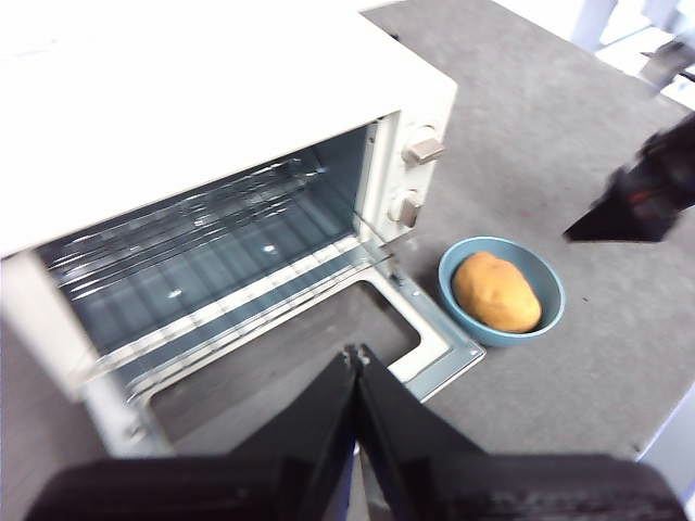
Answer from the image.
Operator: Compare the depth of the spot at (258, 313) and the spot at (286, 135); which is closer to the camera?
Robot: spot at (286, 135)
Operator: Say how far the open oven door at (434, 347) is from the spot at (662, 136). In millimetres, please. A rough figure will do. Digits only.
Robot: 246
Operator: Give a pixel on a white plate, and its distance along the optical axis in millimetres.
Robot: not found
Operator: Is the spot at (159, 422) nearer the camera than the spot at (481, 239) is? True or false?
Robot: true
